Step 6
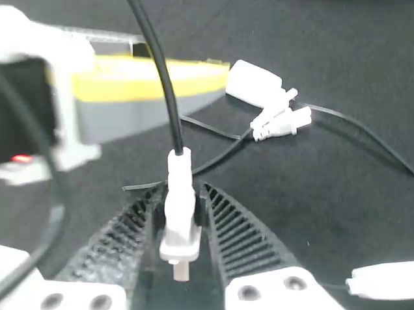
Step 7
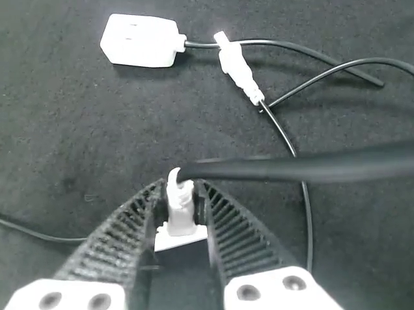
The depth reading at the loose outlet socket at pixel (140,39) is 19.6 cm.
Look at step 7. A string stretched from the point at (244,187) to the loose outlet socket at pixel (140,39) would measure 11.9 cm.
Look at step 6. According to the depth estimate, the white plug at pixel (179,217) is 11.8 cm from the camera.
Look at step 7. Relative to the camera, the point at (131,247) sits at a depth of 9.1 cm.
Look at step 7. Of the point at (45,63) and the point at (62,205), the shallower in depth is the point at (62,205).
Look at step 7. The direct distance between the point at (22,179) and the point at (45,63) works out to 9.3 cm.
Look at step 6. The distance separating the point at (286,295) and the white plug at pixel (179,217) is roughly 5.4 cm.
